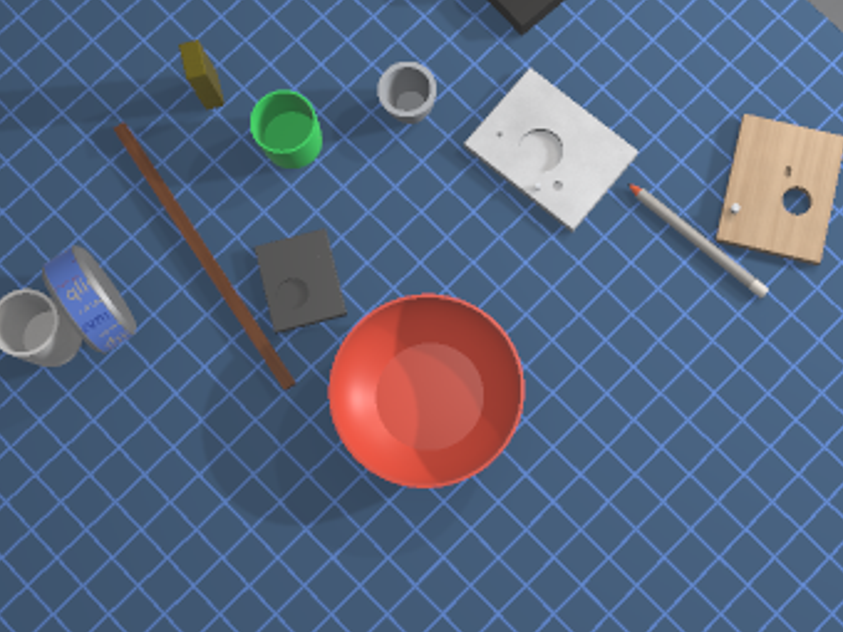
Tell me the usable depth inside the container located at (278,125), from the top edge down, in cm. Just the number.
4.2
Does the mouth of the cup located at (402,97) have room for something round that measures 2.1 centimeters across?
Yes
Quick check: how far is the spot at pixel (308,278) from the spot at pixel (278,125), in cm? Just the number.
13.7
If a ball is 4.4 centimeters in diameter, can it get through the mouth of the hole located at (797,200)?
No
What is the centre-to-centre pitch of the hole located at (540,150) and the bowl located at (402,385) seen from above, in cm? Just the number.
22.7
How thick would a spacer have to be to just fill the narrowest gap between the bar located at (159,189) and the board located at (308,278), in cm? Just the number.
0.8
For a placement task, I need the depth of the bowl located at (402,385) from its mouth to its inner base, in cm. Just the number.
3.7
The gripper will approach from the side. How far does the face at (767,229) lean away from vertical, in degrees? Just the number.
90
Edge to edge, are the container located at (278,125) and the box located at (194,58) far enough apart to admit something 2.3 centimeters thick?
Yes
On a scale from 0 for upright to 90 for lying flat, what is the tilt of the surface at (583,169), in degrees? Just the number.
90
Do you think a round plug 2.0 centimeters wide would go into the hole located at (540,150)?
Yes
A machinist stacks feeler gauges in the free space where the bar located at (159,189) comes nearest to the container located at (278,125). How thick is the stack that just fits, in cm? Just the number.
8.4
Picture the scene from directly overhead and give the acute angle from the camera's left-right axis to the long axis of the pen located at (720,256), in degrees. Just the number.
41
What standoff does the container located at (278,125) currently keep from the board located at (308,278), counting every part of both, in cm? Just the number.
5.9
